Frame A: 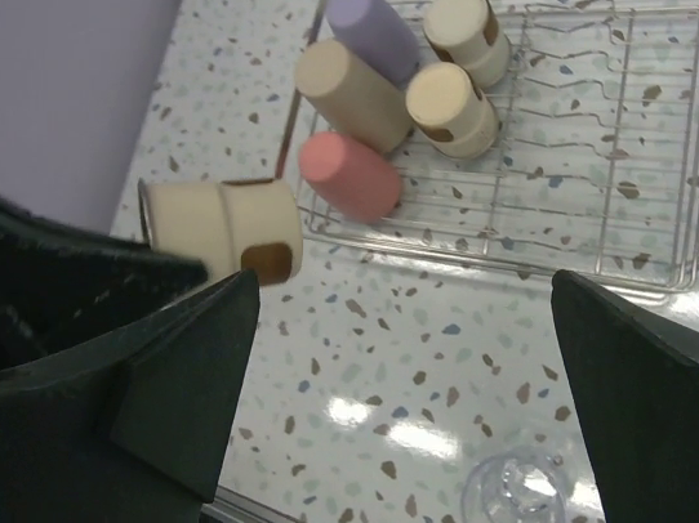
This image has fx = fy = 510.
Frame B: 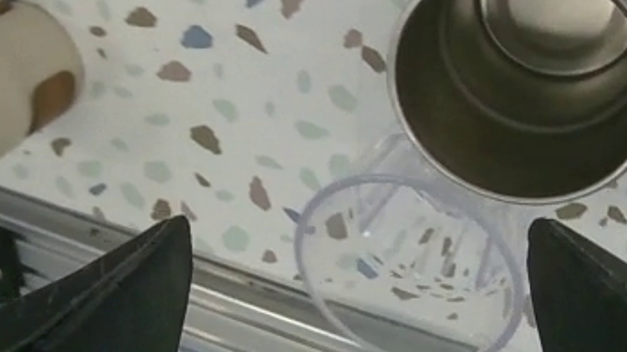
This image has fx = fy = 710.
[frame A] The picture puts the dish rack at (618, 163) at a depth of 510mm.
